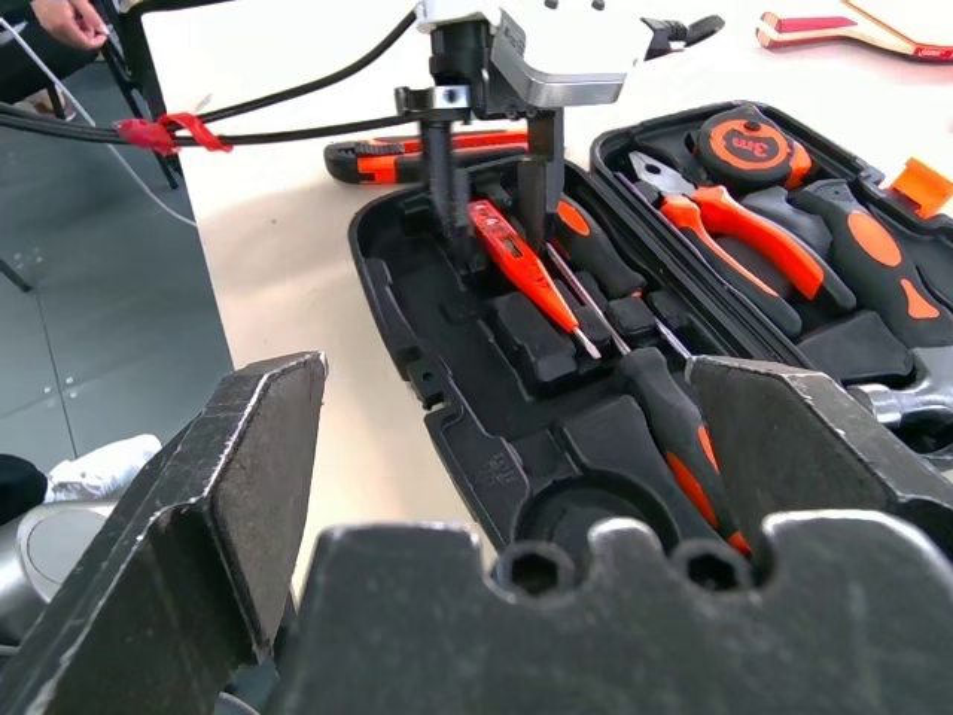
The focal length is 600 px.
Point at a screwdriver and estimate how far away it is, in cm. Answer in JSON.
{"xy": [676, 425], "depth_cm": 23.5}
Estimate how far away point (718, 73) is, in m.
0.406
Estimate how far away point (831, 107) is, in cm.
37.4
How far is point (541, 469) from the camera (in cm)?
22.8
